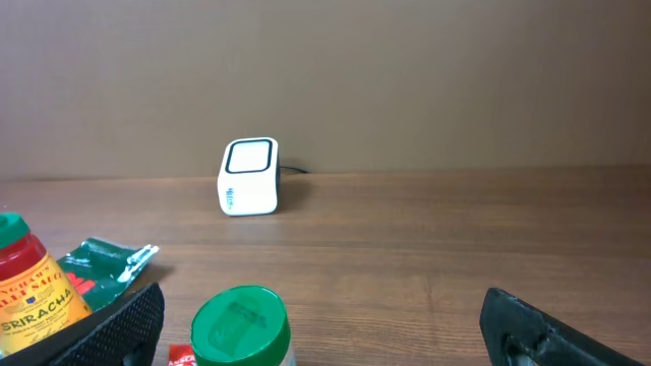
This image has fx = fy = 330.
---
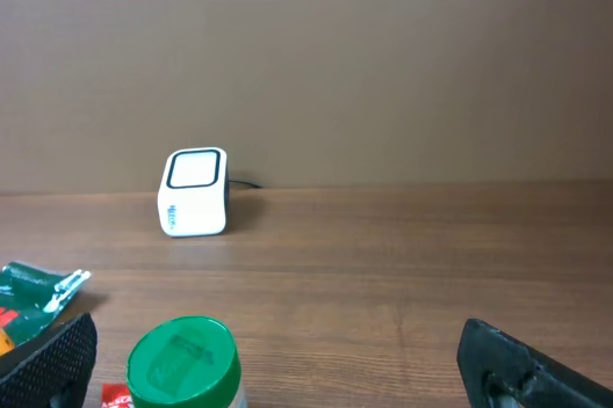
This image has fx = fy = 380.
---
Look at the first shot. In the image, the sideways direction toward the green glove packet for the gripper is left.
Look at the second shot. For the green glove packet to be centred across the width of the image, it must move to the right.
